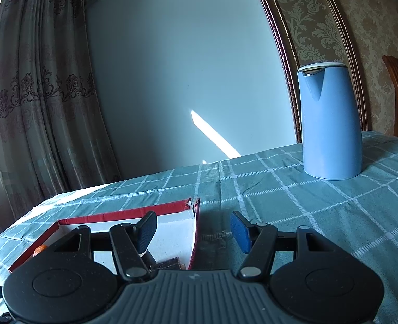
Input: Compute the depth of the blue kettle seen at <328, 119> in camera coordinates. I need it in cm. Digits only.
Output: 30
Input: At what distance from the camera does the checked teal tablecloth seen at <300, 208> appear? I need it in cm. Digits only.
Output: 27
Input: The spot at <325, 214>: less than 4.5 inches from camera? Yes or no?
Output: No.
